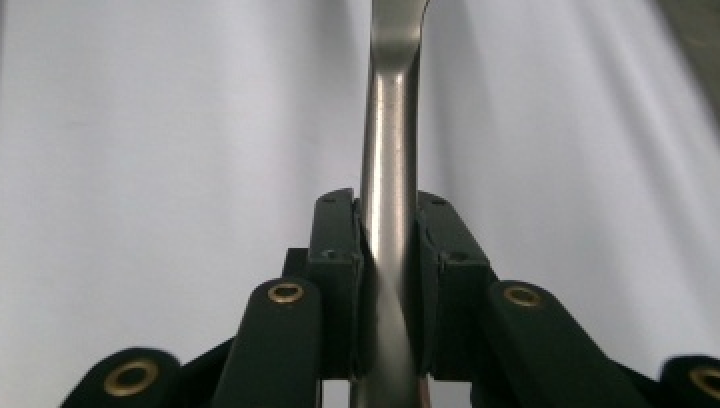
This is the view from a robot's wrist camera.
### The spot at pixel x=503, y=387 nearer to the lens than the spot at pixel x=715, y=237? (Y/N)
Y

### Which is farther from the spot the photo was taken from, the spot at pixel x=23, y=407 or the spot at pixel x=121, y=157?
Looks like the spot at pixel x=121, y=157.

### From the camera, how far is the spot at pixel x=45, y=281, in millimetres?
I'd estimate 137 mm.

